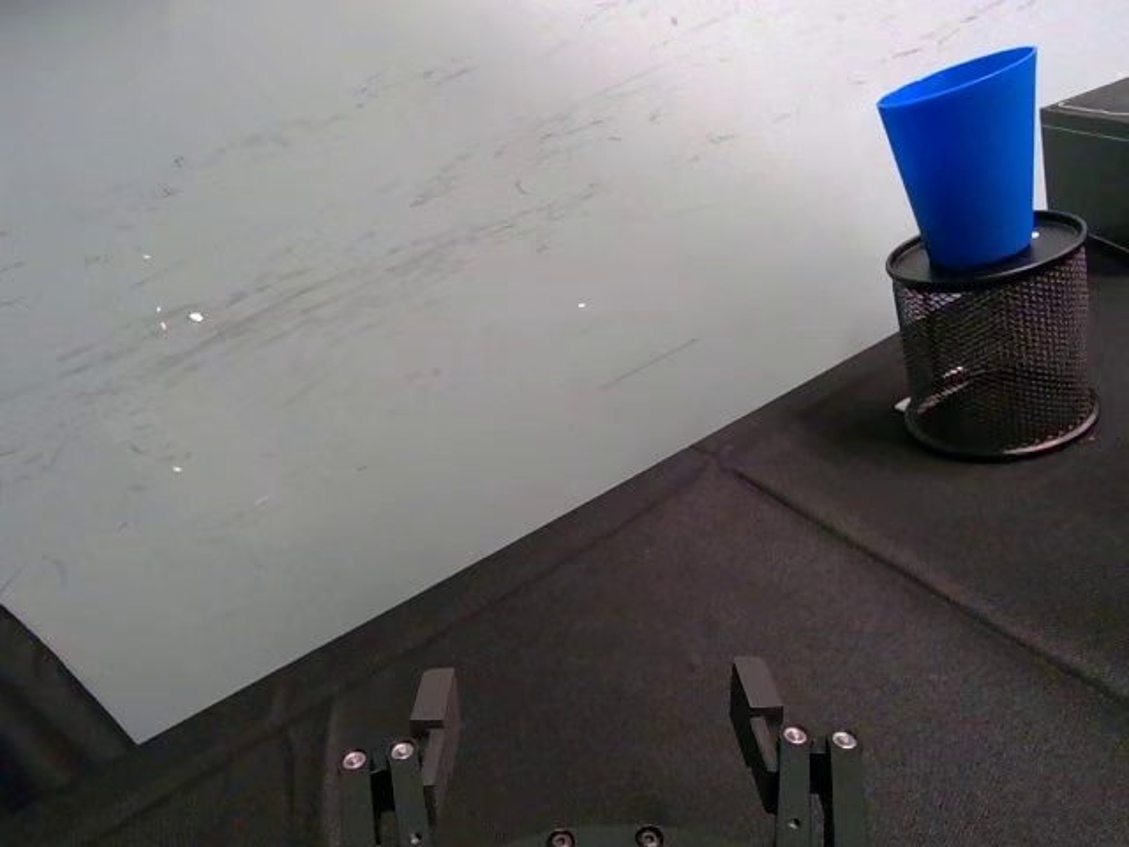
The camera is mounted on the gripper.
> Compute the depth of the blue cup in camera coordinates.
Roughly 11.5 inches
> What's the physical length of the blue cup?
Roughly 3.6 inches
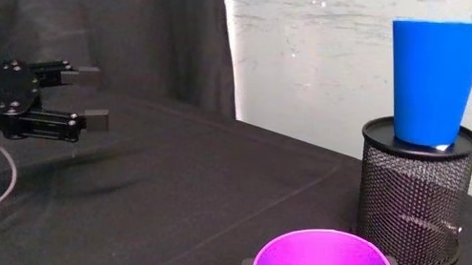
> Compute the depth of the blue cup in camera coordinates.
Roughly 9.2 inches
